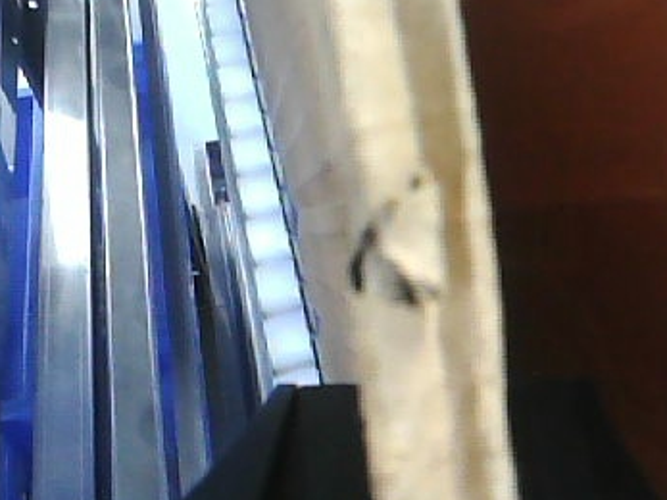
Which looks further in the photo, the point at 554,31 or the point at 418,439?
the point at 554,31

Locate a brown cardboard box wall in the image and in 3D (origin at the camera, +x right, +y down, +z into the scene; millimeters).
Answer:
(400, 139), at (5, -8, 72)

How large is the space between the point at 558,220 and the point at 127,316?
0.369m

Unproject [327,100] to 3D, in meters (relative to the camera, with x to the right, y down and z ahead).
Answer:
(0.000, -0.012, 0.075)

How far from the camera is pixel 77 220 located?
537 millimetres

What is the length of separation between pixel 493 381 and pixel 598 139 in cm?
6.3

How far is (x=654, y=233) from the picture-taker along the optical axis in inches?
4.64

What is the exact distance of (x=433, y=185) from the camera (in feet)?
0.236

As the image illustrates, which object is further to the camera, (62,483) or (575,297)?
(62,483)

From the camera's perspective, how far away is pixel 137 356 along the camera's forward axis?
0.479 meters

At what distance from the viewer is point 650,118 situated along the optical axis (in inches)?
4.39

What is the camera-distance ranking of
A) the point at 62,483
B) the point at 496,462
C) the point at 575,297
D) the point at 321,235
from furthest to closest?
the point at 62,483, the point at 575,297, the point at 321,235, the point at 496,462

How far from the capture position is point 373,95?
7.2 cm

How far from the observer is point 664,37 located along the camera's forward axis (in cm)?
10.4

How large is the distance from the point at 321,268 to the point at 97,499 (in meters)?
0.352

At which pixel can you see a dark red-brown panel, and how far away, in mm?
(633,235), 124 mm

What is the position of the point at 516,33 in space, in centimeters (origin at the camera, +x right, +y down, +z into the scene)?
(2.9, -3.5, 14.9)

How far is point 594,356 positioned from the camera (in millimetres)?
156

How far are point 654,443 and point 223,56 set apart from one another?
1.572 feet
